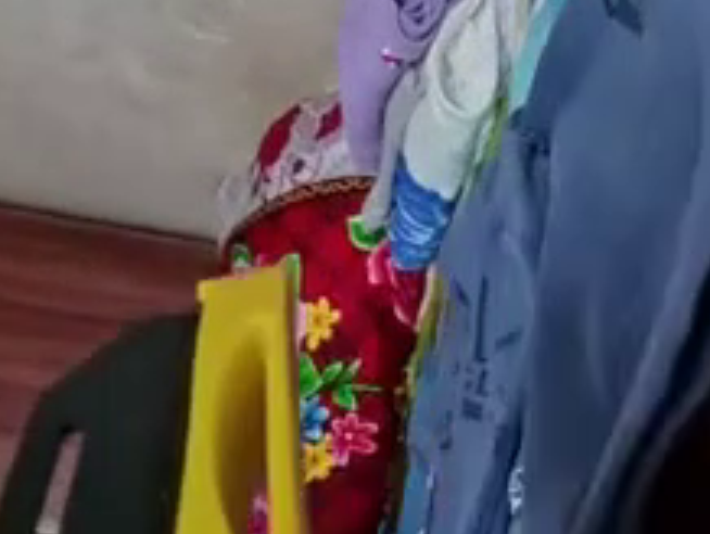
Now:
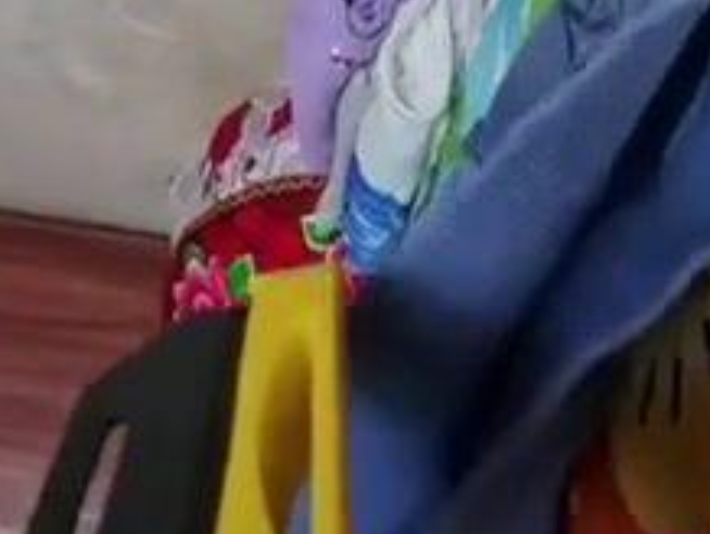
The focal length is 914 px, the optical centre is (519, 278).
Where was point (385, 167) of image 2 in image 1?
[432, 165]
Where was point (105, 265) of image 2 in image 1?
[150, 265]
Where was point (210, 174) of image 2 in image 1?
[258, 176]
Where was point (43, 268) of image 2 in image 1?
[92, 269]
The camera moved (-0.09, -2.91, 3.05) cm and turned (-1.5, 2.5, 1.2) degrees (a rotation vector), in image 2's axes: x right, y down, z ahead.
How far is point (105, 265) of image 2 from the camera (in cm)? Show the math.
Same point in image 1: (150, 265)
Lens distortion: too large to triangulate
Estimated depth ≈ 196.3 cm
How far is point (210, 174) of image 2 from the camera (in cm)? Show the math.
Same point in image 1: (258, 176)
Lens distortion: too large to triangulate
Estimated depth ≈ 145.6 cm
